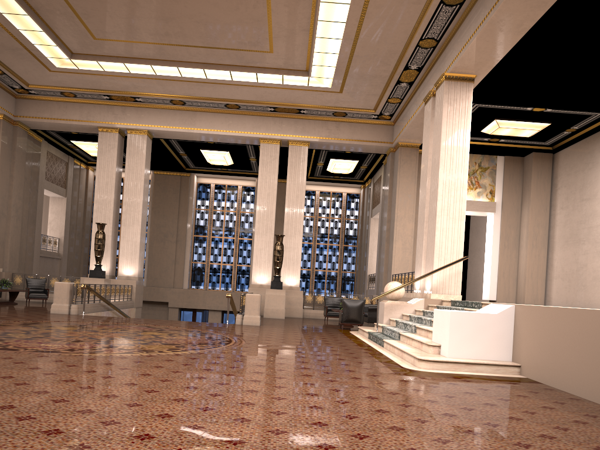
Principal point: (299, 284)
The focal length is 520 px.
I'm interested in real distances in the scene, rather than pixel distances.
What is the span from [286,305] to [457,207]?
25.6ft

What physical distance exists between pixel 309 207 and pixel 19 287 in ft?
44.3

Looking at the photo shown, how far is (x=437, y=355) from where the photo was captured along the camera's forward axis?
7.49 meters

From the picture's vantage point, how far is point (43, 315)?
12.3 m

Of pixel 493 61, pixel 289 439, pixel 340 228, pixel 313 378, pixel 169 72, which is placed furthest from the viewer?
pixel 340 228

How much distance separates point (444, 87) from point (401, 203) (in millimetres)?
6022

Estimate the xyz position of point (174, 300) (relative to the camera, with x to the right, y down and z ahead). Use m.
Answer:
(-6.04, 0.77, 24.80)

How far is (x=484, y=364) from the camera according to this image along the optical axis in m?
7.08

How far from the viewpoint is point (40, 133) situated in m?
20.1

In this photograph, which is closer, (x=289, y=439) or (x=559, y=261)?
(x=289, y=439)

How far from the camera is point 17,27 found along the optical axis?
43.8ft

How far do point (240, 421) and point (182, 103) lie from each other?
53.9 feet

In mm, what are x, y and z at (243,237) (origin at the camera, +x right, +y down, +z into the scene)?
(-2838, -2371, 25909)

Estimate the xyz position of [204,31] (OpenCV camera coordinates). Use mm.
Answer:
(-2457, -6471, 13238)

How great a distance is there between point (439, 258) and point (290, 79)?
741 centimetres

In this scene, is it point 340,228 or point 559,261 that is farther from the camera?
point 340,228

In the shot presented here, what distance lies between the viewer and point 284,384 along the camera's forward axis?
533 cm

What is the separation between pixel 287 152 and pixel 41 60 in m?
8.87

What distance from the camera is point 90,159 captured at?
2432 centimetres

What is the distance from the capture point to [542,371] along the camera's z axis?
6.49 m

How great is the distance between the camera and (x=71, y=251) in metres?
24.0

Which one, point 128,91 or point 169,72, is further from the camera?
point 128,91

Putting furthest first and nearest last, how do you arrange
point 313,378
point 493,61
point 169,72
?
1. point 169,72
2. point 493,61
3. point 313,378
